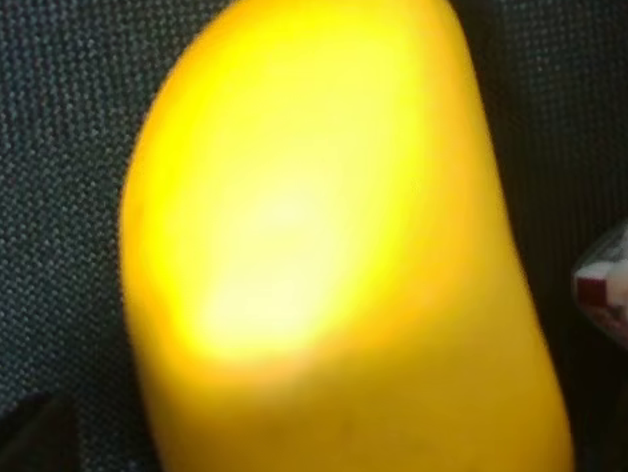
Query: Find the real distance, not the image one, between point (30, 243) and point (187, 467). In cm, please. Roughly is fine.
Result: about 6 centimeters
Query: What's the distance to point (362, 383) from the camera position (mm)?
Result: about 103 millimeters
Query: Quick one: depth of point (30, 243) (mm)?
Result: about 147 millimeters
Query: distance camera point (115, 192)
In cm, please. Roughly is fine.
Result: about 15 centimeters
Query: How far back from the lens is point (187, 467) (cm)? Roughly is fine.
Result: about 11 centimeters
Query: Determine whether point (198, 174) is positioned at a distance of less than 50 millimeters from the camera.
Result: no
